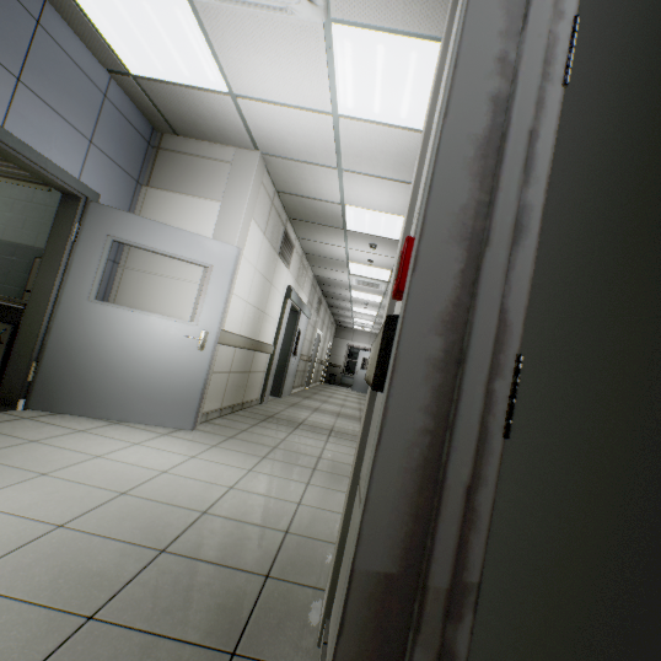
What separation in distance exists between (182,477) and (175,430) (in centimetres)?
142

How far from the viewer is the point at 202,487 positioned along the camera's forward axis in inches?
109

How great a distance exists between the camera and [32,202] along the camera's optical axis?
4815 mm

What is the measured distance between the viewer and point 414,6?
240cm

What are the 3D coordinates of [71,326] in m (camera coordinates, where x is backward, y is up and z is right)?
(-3.85, 0.04, -2.43)

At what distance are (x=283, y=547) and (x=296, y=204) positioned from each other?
4.99 m

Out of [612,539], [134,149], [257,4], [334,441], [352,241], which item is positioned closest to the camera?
[612,539]

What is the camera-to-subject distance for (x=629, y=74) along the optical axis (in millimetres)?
824

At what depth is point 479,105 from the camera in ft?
2.78

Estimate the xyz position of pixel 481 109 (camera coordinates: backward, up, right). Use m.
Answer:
(-0.85, 0.49, 0.34)

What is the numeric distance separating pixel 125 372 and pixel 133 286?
1.16 m

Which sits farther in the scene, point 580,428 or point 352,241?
point 352,241

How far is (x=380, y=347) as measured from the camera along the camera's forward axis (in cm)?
94

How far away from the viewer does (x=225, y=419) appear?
211 inches

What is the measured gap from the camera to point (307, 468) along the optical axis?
12.4ft

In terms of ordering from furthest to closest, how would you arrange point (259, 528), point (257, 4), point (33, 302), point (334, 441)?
point (334, 441) → point (33, 302) → point (257, 4) → point (259, 528)

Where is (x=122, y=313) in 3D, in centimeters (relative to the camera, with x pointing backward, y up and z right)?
(-400, 17, -204)

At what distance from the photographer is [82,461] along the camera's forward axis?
2.81 m

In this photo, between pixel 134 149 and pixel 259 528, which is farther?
pixel 134 149

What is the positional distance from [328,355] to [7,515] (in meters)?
19.5

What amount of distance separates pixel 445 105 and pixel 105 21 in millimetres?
3695

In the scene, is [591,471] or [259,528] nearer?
[591,471]

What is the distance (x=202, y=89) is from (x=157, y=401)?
10.1ft
